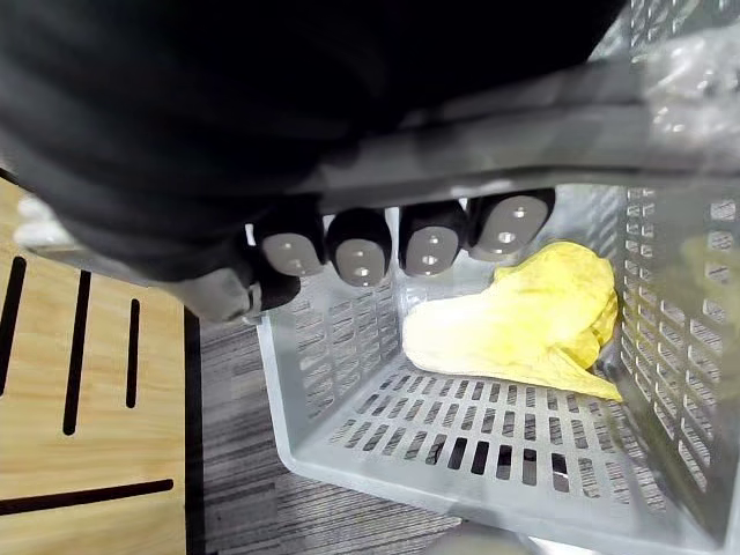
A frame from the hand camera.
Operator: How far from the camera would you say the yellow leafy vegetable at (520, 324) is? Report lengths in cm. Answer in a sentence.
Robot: The yellow leafy vegetable at (520, 324) has a depth from the camera of 33.3 centimetres.
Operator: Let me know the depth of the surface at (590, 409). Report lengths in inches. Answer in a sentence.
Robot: The distance from the camera to the surface at (590, 409) is 10.4 inches.
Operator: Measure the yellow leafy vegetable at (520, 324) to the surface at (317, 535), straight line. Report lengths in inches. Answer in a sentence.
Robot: The actual distance between the yellow leafy vegetable at (520, 324) and the surface at (317, 535) is close to 25.9 inches.
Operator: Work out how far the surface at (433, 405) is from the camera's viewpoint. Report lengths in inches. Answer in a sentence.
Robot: The distance from the camera to the surface at (433, 405) is 11.5 inches.
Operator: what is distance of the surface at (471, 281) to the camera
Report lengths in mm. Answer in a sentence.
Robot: From where the picture was taken, the surface at (471, 281) is about 364 millimetres away.
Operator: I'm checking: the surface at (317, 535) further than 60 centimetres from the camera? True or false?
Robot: True
